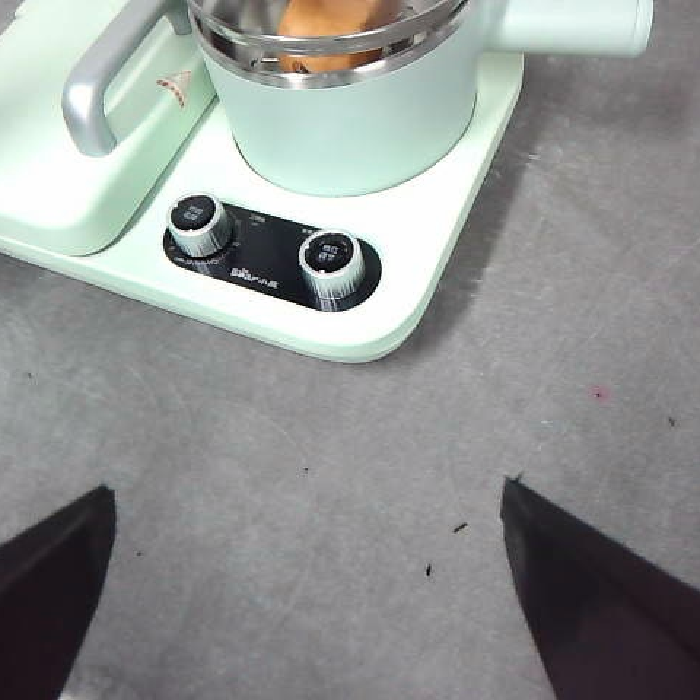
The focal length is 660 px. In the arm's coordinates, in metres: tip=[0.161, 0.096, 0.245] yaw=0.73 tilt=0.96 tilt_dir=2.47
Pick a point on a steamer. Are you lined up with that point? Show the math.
Steamer: pixel (340, 123)
Spot straight below the gripper: (418, 664)
Error right in the picture ≈ -0.009 m
Error up in the picture ≈ 0.235 m
Picture right, in the arm's axes = (cos(yaw), sin(yaw)) = (cos(0.73), sin(0.73)) = (0.745, 0.667)
Picture up, in the arm's axes = (-sin(yaw), cos(yaw)) = (-0.667, 0.745)
Move = error right · picture right + error up · picture up = -0.009 · (0.745, 0.667) + 0.235 · (-0.667, 0.745) = (-0.163, 0.169) m
Goal = tip + move = (0.161, 0.096) + (-0.163, 0.169) = (-0.002, 0.265) m
Length of the move = √((-0.163)² + 0.169²) = 0.235 m
Lined up (within 0.02 m)? 0.235 ≥ 0.02, so no
